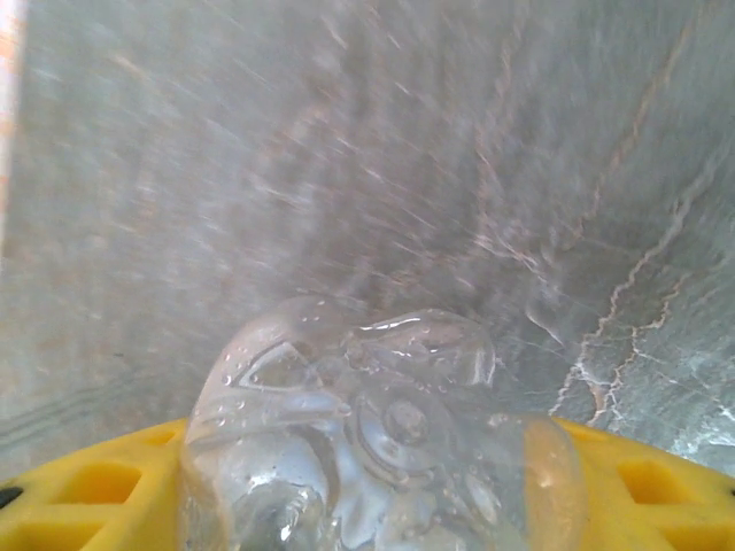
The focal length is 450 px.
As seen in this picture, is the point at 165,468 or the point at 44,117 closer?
the point at 165,468

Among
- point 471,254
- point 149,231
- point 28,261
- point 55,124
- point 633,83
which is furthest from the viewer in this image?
point 28,261

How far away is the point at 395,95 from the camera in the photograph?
13.7 cm

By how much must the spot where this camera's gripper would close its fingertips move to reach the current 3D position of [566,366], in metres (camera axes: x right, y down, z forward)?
(0.054, -0.009, 0.031)

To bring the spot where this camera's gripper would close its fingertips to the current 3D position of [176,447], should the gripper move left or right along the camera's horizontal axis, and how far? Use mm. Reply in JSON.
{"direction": "left", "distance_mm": 34}

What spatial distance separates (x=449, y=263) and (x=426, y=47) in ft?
0.21

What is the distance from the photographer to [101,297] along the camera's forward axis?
0.944ft

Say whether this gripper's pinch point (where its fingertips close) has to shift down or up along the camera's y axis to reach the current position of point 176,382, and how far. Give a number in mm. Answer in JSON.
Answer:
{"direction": "down", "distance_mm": 28}

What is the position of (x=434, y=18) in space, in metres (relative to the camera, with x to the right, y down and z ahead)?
(0.018, -0.071, 0.125)

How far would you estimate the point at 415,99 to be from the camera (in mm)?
134

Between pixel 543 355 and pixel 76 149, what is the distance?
0.923 ft

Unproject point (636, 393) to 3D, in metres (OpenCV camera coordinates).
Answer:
(0.068, 0.031, 0.115)

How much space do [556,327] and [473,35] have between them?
8.3cm

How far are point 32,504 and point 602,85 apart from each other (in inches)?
5.25

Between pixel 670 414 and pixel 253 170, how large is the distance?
0.526 feet

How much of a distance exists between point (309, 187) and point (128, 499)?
0.398 ft

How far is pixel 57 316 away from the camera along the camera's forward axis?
0.34 metres

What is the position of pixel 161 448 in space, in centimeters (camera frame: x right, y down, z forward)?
(-3.6, 3.0, 7.6)

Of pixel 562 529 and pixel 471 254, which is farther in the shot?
pixel 471 254

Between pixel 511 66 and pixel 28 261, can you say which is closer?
pixel 511 66

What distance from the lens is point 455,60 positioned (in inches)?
4.89

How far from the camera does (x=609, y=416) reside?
12.0cm

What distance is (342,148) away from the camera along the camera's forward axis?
0.501 feet

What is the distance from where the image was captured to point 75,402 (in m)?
0.36

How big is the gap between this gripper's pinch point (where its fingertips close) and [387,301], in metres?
0.07

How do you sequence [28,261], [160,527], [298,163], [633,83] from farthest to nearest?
[28,261] > [298,163] > [633,83] > [160,527]

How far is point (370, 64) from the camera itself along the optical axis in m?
0.14
